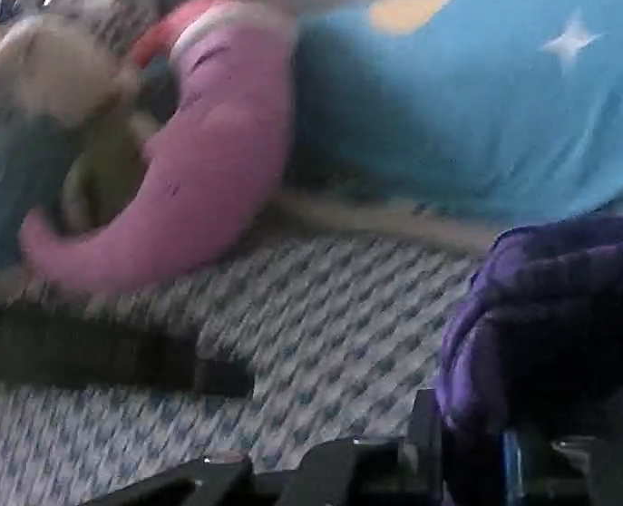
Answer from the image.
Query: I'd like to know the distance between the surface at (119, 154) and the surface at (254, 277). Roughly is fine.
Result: 24cm
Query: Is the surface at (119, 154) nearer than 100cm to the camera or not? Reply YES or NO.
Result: YES
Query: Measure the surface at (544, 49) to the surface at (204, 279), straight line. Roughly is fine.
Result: 31cm
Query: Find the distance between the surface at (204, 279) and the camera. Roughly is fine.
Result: 54cm
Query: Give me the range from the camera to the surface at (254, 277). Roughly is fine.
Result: 53cm
